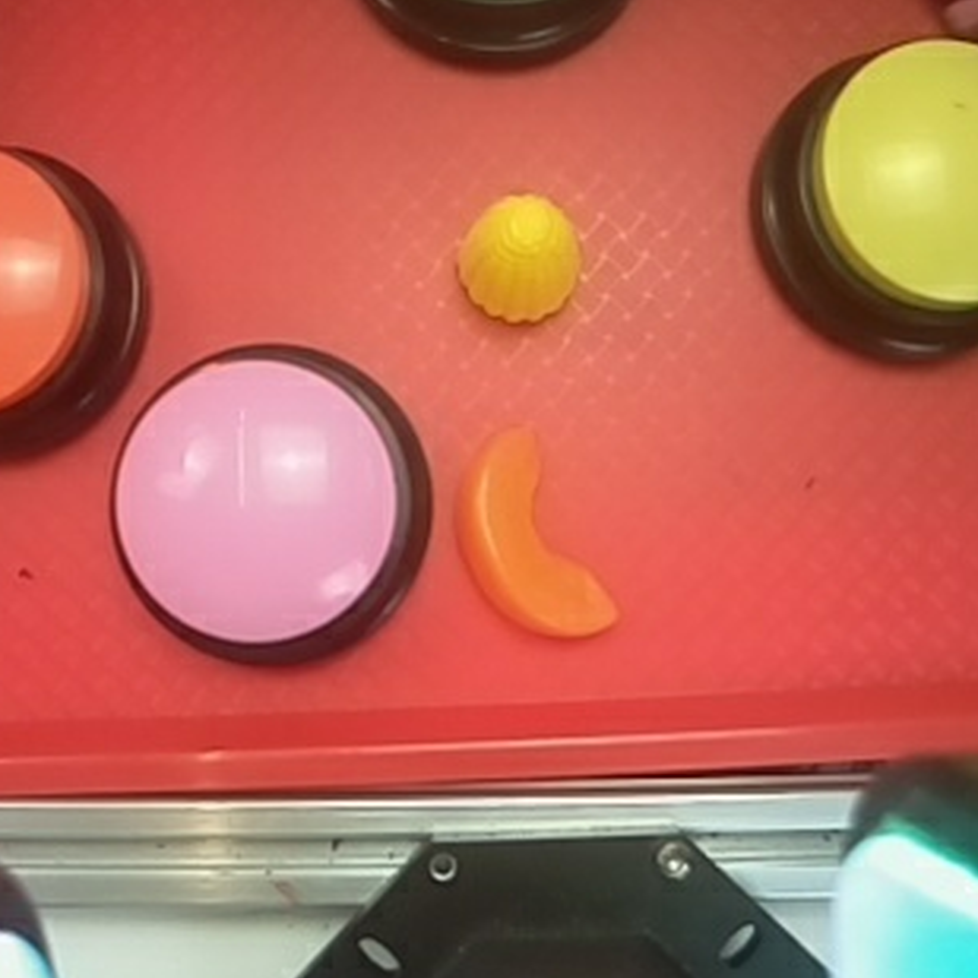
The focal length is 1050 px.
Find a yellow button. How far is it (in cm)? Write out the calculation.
Pixel: (947, 156)
Edge pixels: (949, 42), (949, 308)
Apparent size = 308 - 42 = 266 px
Actual size: about 7.1 cm
Distance from the camera = focal length * actual size / apparent size = 1050 * 7.1 / 266 = 28.0 cm
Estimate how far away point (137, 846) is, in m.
0.285
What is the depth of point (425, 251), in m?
0.293
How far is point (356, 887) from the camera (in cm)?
28.6
